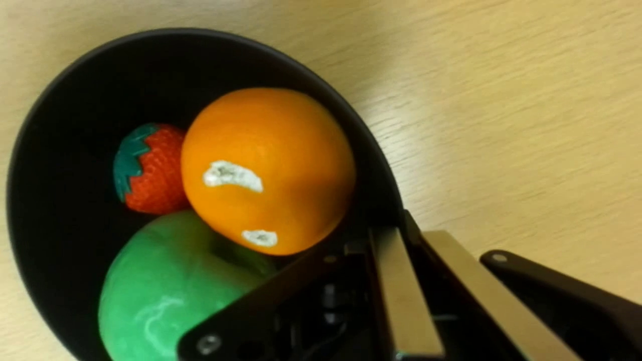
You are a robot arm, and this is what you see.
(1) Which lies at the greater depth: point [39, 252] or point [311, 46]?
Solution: point [311, 46]
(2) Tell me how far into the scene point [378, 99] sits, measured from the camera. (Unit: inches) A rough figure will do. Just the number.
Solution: 9
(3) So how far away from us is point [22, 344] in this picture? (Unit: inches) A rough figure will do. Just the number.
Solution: 9
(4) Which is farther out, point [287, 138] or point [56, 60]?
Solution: point [56, 60]
